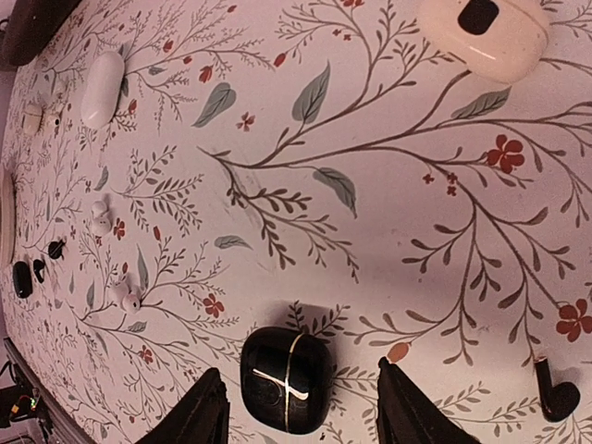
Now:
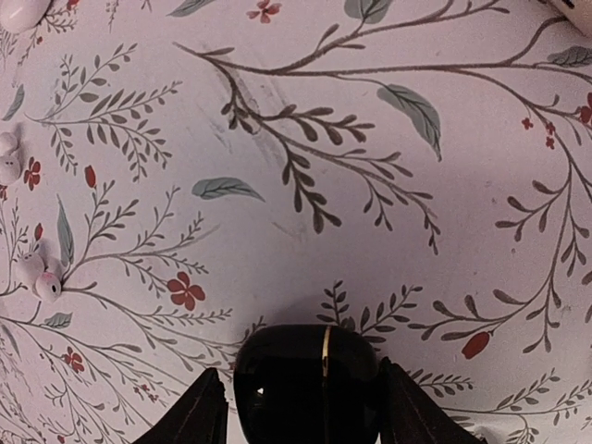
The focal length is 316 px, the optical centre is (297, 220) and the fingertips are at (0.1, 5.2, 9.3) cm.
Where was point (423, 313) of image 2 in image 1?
[353, 324]
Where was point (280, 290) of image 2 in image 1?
[264, 305]
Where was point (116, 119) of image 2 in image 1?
[169, 197]
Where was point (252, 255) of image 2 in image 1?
[248, 283]
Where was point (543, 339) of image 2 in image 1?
[462, 354]
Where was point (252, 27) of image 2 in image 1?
[239, 134]
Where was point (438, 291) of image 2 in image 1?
[362, 309]
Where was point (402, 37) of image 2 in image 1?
[330, 129]
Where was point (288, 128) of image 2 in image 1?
[262, 203]
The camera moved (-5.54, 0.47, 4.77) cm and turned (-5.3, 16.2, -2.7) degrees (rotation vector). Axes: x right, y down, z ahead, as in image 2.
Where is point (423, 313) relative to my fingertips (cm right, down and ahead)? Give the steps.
Match in image 1: (353, 324)
Lens distortion: significant, but it mostly cancels in the depth
With the camera's turn undone = (353, 324) rotated by (5.3, -16.2, 2.7) degrees = (259, 292)
Parallax in x = 259 − 423 = -164 px
Pixels from centre = 259 − 297 = -38 px
Depth = (focal length × move right − pixels from centre × move ahead) / parallax = (316 × (-5.54) − (-38) × 4.77) / (-164) = (-1750.64 − (-181.26)) / (-164) = -1569.38 / (-164) = 9.6 cm
Right of the camera ≈ 4.2 cm
Down from the camera ≈ 3.1 cm
From the fingertips = (right, down, depth) − fingertips = (4.2, 3.1, 9.6) − (0.1, 5.2, 9.3) = (4.1, -2.1, 0.3) cm
Is that point where the fingertips would close? maybe
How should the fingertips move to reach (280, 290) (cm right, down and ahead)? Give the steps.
Match in image 1: (264, 305)
Lens distortion: small
With the camera's turn undone = (264, 305) rotated by (5.3, -16.2, 2.7) degrees = (166, 275)
Parallax in x = 166 − 280 = -114 px
Pixels from centre = 166 − 297 = -131 px
Depth = (focal length × move right − pixels from centre × move ahead) / parallax = (316 × (-5.54) − (-131) × 4.77) / (-114) = (-1750.64 − (-624.87)) / (-114) = -1125.77 / (-114) = 9.9 cm
Right of the camera = (x − centre x) × depth / focal length = (280 − 297) × 9.9 / 316 = -0.5 cm
Down from the camera = (y − centre y) × depth / focal length = (290 − 220) × 9.9 / 316 = 2.2 cm
From the fingertips = (right, down, depth) − fingertips = (-0.5, 2.2, 9.9) − (0.1, 5.2, 9.3) = (-0.6, -3.0, 0.6) cm
Is that point where the fingertips would close? no
